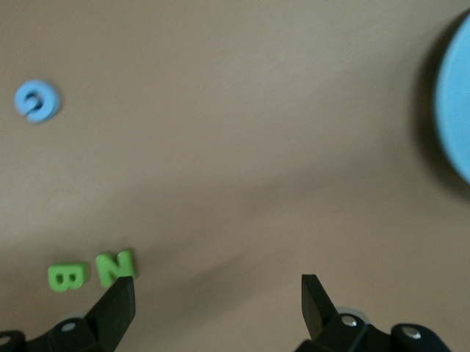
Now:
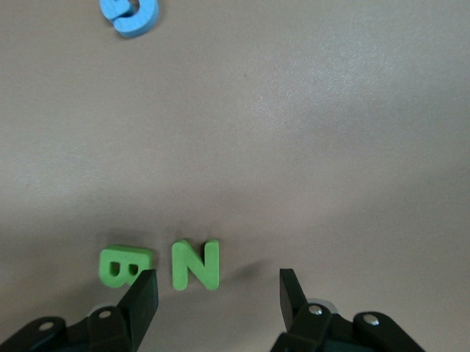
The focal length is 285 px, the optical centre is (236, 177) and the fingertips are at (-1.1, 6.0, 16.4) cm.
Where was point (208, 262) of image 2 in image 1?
[123, 265]
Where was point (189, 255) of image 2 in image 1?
[109, 262]
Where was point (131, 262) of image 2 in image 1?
[70, 273]
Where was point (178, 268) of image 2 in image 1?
[102, 272]
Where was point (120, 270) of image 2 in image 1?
[64, 279]
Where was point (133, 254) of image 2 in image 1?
[71, 267]
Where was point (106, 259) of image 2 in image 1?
[53, 274]
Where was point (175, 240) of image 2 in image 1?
[99, 253]
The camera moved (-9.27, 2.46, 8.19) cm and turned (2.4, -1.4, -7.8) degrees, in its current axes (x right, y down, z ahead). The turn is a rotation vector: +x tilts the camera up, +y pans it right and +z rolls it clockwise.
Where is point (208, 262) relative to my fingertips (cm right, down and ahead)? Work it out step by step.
In image 1: (123, 265)
Lens distortion: small
With the camera's turn undone = (123, 265) rotated by (-2.4, 1.4, 7.8) degrees = (118, 261)
Parallax in x = 118 - 208 = -90 px
Pixels from centre = 118 - 236 = -118 px
Depth = (focal length * move right - pixels from centre * move ahead) / parallax = (285 * (-9.27) - (-118) * 8.19) / (-90) = (-2641.95 - (-966.42)) / (-90) = -1675.53 / (-90) = 18.6 cm
Right of the camera = (x - centre x) * depth / focal length = (208 - 236) * 18.6 / 285 = -1.8 cm
Down from the camera = (y - centre y) * depth / focal length = (262 - 177) * 18.6 / 285 = 5.5 cm
From the fingertips = (right, down, depth) - fingertips = (-1.8, 5.5, 18.6) - (-1.1, 6.0, 16.4) = (-0.7, -0.5, 2.2) cm
Between the fingers? no
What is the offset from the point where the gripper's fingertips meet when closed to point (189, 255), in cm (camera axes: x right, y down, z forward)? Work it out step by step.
In image 1: (109, 262)
Lens distortion: small
With the camera's turn undone = (109, 262) rotated by (-2.4, 1.4, 7.8) degrees = (105, 256)
Parallax in x = 105 - 189 = -84 px
Pixels from centre = 105 - 236 = -131 px
Depth = (focal length * move right - pixels from centre * move ahead) / parallax = (285 * (-9.27) - (-131) * 8.19) / (-84) = (-2641.95 - (-1072.89)) / (-84) = -1569.06 / (-84) = 18.7 cm
Right of the camera = (x - centre x) * depth / focal length = (189 - 236) * 18.7 / 285 = -3.1 cm
Down from the camera = (y - centre y) * depth / focal length = (255 - 177) * 18.7 / 285 = 5.1 cm
From the fingertips = (right, down, depth) - fingertips = (-3.1, 5.1, 18.7) - (-1.1, 6.0, 16.4) = (-2.0, -0.9, 2.3) cm
Between the fingers? no
